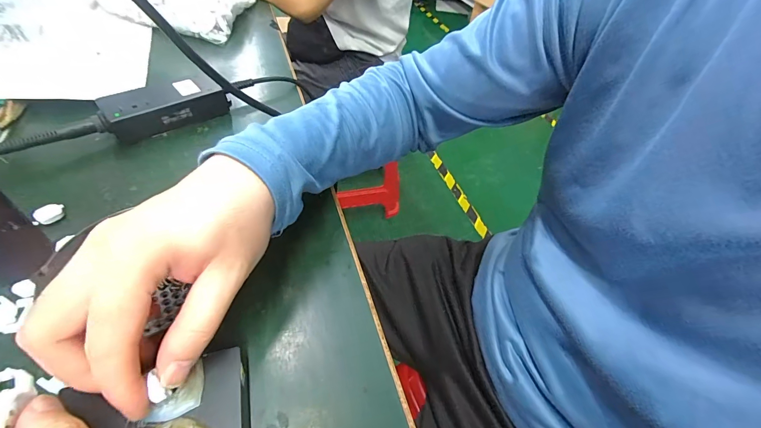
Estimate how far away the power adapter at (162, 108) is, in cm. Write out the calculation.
Endpoints: (102, 122), (225, 92)
True size ≈ 13.9 cm
Size in pixels = √((225 − 102)² + (122 − 92)²) = 127 px
Focal length ≈ 330 px
Distance = focal length × true size / size in pixels = 330 × 13.9 / 127 = 36.1 cm
